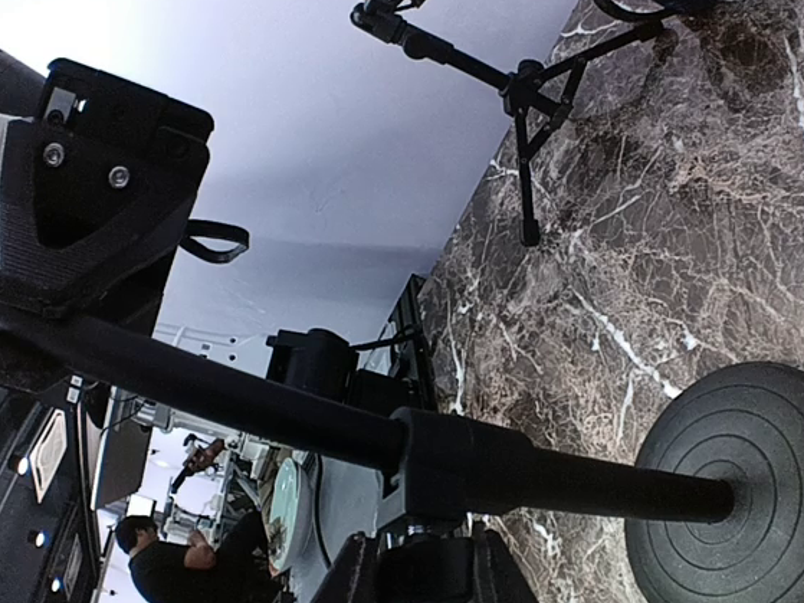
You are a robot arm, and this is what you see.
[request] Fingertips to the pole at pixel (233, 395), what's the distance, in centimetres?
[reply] The pole at pixel (233, 395) is 5.0 cm away.
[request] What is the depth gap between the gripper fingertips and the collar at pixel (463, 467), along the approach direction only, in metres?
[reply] Roughly 0.013 m.
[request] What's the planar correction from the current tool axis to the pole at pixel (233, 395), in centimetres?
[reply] You'd move 3.6 cm left and 3.3 cm up.
